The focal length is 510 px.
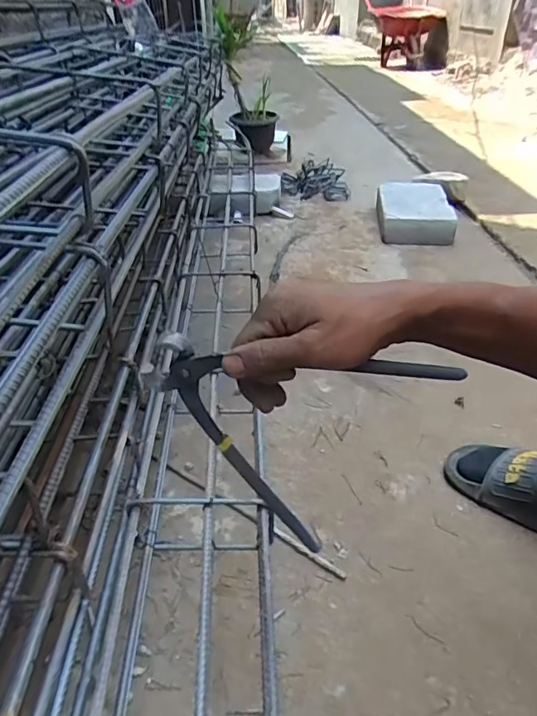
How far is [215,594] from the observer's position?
573 mm

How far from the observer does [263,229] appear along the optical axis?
145.1 cm

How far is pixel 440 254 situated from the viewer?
1295mm

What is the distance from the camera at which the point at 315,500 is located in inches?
26.71

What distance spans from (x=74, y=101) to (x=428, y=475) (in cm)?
78.7

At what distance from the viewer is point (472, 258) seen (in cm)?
130.1

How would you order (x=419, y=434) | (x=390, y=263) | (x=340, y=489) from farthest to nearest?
(x=390, y=263), (x=419, y=434), (x=340, y=489)

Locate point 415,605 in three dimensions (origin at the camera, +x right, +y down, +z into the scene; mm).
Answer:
(162, 273, 561)

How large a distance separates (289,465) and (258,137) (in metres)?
1.675

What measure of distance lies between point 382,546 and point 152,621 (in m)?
0.280

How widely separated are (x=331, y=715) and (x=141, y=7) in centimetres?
159.3

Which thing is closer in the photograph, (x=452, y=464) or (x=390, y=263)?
(x=452, y=464)

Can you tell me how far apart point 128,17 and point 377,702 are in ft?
5.299

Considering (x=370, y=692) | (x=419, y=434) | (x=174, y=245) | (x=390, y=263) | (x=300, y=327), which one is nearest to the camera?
(x=300, y=327)

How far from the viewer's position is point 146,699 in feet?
1.604

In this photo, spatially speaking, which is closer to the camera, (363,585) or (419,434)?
(363,585)

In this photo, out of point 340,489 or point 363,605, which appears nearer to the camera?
point 363,605

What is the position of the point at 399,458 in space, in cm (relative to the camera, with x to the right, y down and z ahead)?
(18.8, 14.5, 73.3)

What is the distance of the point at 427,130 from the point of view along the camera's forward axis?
2.370 meters

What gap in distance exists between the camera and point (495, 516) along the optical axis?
651 millimetres

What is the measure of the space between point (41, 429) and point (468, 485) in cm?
56.2

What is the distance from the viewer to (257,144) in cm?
212.2

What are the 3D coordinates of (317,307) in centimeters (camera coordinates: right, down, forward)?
(3.1, -3.2, 31.7)
